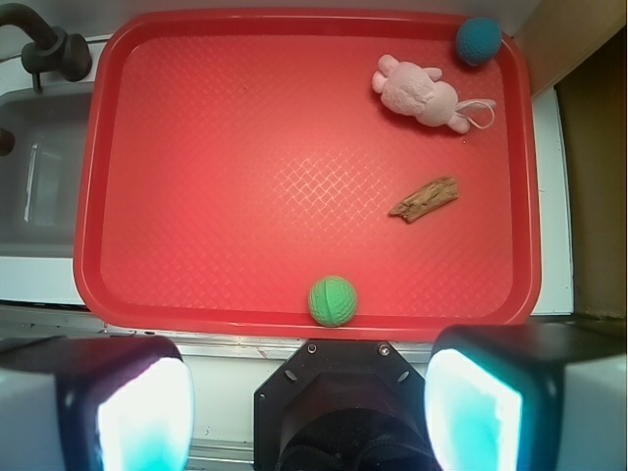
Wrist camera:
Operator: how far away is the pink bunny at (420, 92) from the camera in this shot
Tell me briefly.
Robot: It's 26.0 cm away.
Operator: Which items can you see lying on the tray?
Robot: Two balls, a plush toy, a piece of wood
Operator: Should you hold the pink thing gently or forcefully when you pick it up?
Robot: Gently
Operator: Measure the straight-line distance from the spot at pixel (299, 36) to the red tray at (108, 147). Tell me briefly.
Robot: ~21.5 cm
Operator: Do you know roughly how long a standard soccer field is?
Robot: About 100 to 110 meters
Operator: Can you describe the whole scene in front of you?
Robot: I'm looking down at a red tray with a green ball, a blue ball, a pink plush toy and a brown piece of wood on it. There is a gray sink with a dark faucet on the left. Parts of my gripper show along the bottom edge.
